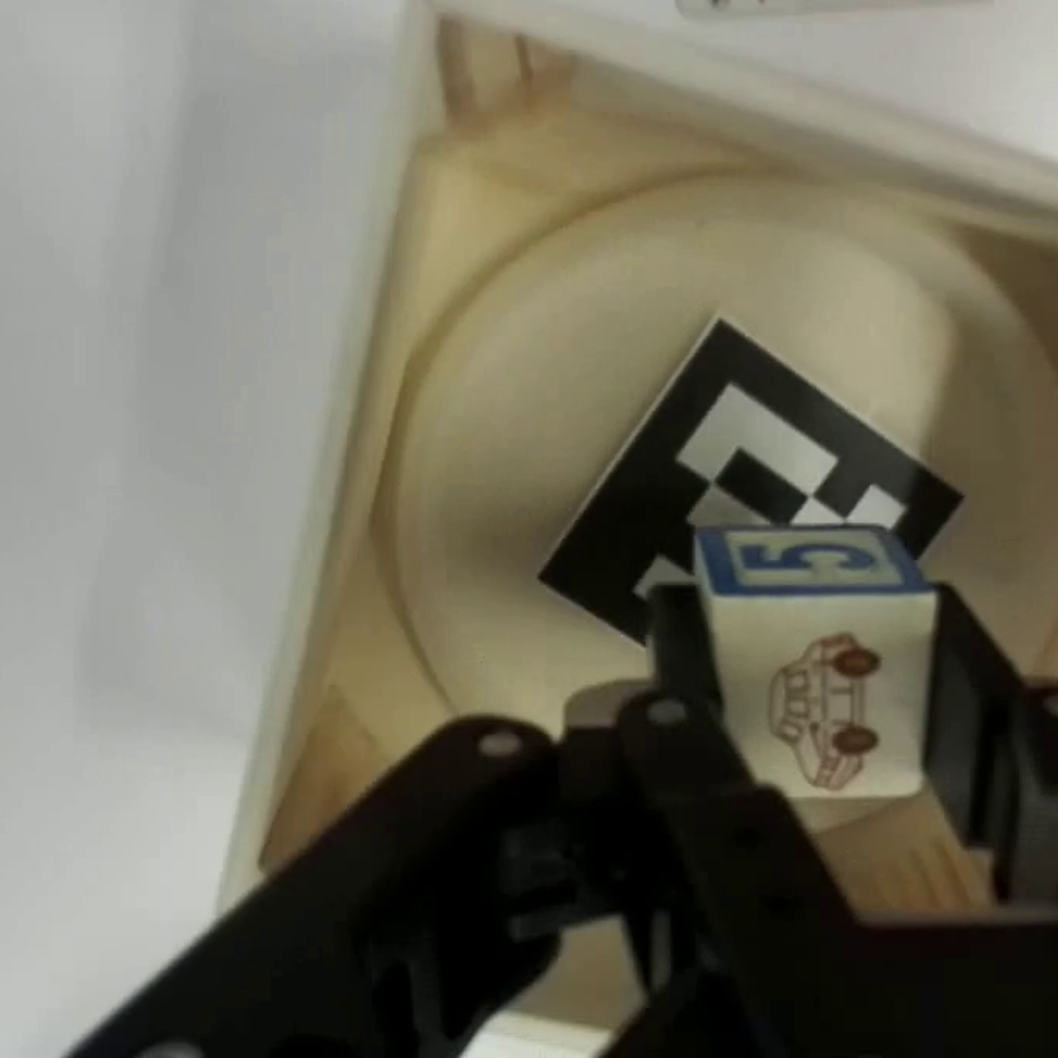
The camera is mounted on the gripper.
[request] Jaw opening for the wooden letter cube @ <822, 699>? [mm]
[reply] Somewhere near 29 millimeters.
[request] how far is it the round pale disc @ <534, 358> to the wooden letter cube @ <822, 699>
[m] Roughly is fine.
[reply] I'd say 0.07 meters.
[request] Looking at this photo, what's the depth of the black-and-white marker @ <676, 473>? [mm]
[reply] About 188 millimeters from the camera.
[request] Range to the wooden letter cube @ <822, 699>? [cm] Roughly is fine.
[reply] It's roughly 15 centimeters from the lens.
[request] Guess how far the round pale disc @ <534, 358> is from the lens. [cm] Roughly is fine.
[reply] Depth: 18 centimeters.
